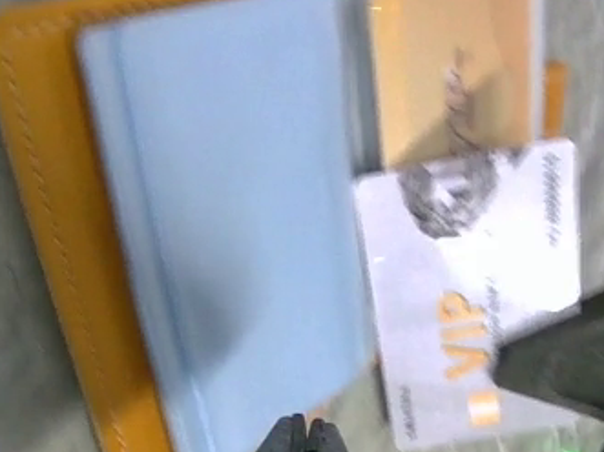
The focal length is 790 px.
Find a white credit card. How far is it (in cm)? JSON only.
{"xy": [471, 236], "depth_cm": 19.5}
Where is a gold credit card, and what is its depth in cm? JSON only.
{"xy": [449, 26], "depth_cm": 18.4}
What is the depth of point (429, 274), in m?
0.200
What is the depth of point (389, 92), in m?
0.178
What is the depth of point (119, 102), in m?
0.132
